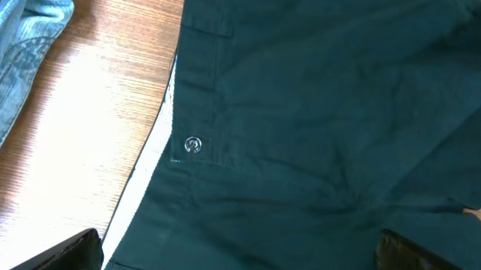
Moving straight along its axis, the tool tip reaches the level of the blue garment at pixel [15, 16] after 15.4 cm.
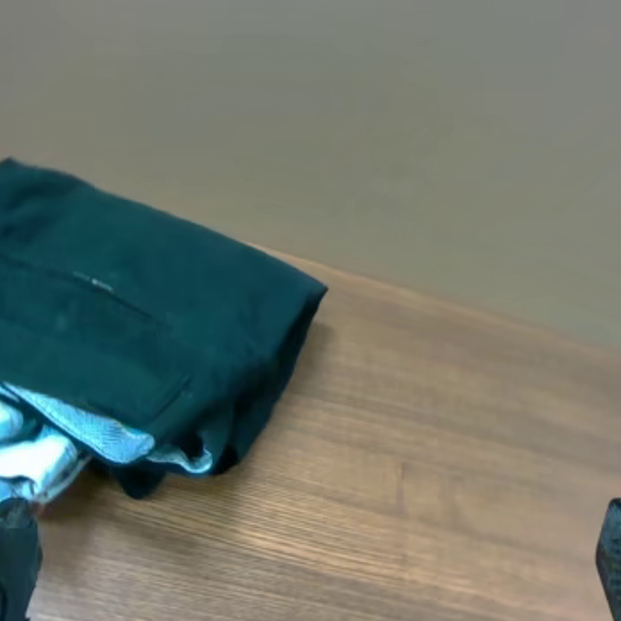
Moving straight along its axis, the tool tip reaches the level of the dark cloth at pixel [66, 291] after 22.8 cm.
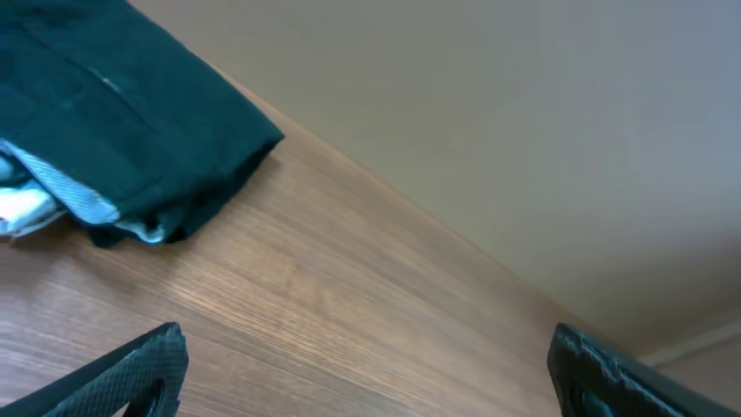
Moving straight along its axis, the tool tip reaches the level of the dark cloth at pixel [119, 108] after 21.4 cm.
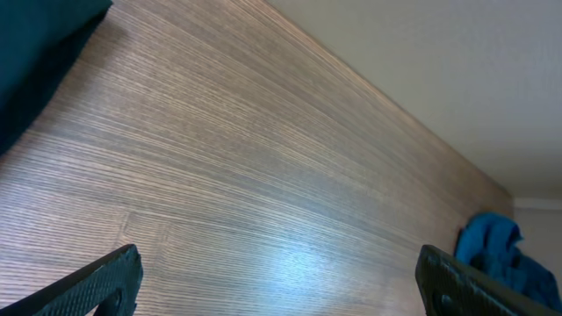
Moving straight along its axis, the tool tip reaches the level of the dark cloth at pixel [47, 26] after 12.6 cm.
